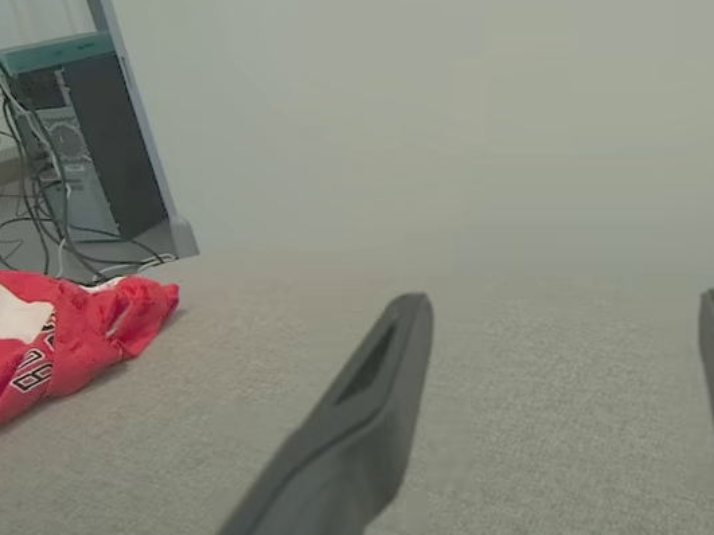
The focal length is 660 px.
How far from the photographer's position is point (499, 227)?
84.7cm

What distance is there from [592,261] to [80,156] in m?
1.476

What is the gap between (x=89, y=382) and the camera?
458 mm

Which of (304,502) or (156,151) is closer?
(304,502)

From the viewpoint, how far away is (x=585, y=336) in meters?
0.381

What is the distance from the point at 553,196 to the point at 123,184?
1467 millimetres

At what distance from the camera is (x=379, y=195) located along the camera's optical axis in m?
0.948

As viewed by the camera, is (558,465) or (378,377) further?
(558,465)

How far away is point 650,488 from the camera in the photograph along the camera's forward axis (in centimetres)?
25.6

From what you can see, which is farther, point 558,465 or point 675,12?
point 675,12

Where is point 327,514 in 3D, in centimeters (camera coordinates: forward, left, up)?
(7.4, 0.3, -2.6)

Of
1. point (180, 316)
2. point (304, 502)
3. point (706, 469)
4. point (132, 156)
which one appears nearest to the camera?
point (304, 502)

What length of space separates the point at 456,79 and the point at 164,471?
0.583 m

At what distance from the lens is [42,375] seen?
439 millimetres

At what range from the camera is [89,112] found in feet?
6.170

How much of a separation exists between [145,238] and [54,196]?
23.4cm

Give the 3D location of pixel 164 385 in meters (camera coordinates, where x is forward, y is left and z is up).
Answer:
(0.432, 0.105, -0.068)

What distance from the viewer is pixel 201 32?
1027 mm

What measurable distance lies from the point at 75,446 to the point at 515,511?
0.239 m

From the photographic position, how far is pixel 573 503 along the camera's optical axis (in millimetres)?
261

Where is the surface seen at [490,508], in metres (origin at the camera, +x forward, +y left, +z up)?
(0.272, -0.053, -0.100)

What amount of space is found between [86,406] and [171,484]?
109 millimetres

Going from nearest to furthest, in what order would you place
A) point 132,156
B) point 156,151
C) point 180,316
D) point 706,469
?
point 706,469, point 180,316, point 156,151, point 132,156
